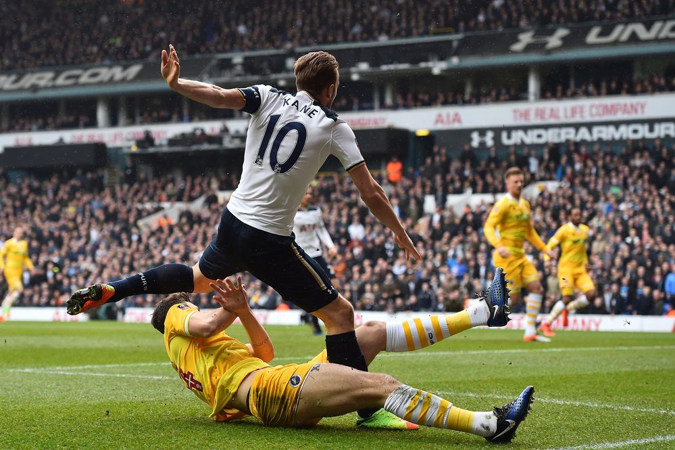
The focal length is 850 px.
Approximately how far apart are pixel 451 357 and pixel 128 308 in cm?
1581

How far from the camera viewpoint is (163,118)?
37.8m

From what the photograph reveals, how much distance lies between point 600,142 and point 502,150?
339 centimetres

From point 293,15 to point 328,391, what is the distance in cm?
3381

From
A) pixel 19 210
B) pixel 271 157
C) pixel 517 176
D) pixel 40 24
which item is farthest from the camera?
pixel 40 24

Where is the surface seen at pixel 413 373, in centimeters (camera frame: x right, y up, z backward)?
(78, -152, -877)

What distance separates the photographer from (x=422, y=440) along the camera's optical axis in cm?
484

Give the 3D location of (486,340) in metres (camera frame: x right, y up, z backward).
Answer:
(2.49, -1.93, -14.28)

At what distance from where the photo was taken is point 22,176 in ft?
127

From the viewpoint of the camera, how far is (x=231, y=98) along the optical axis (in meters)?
5.07

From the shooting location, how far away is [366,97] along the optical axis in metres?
35.2

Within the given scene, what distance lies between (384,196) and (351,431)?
1458 millimetres

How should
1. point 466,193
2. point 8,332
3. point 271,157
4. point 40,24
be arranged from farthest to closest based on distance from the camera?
point 40,24, point 466,193, point 8,332, point 271,157

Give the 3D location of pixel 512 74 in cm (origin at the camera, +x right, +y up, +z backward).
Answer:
(676, 579, -3297)

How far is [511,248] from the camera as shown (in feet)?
43.4

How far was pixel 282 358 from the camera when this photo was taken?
1030cm

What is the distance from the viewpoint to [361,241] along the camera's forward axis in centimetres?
2489

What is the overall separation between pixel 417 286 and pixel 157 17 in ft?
79.6

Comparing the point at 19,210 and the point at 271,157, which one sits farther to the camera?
the point at 19,210

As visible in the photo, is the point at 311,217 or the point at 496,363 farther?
the point at 311,217

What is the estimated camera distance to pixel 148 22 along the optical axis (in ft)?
132

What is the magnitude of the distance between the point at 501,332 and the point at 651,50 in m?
16.5

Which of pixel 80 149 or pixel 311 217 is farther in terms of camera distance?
pixel 80 149
